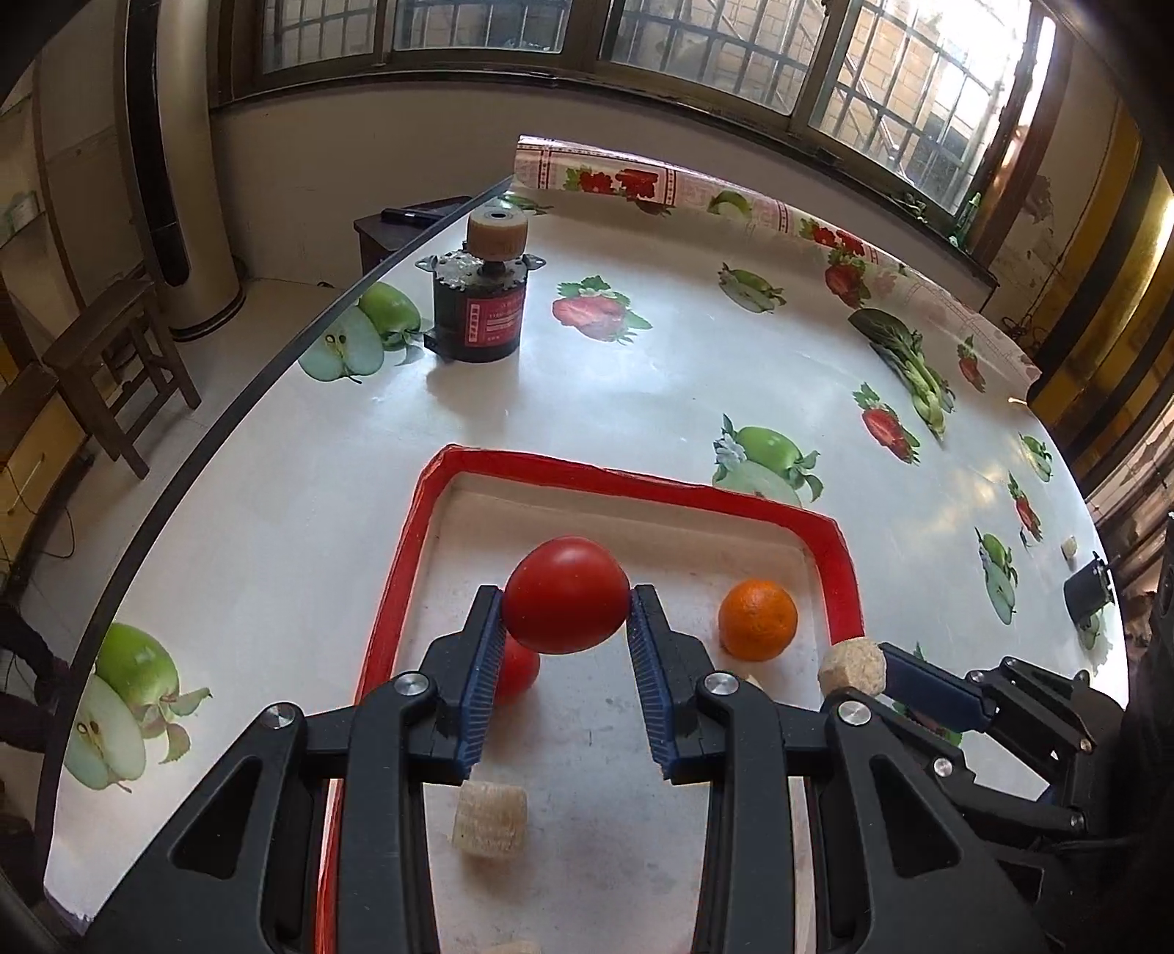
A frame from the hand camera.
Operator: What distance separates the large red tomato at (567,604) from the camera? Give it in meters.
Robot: It's roughly 0.109 m from the lens.
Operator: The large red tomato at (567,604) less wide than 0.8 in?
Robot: No
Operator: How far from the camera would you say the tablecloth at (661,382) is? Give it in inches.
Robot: Its depth is about 11.4 in.
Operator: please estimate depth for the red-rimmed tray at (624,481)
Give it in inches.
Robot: The depth is 7.9 in.
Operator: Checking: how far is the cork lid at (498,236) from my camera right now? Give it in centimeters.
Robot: That's 21.5 cm.
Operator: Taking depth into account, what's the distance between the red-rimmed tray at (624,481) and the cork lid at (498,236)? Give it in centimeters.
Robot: Estimated: 14.5 cm.
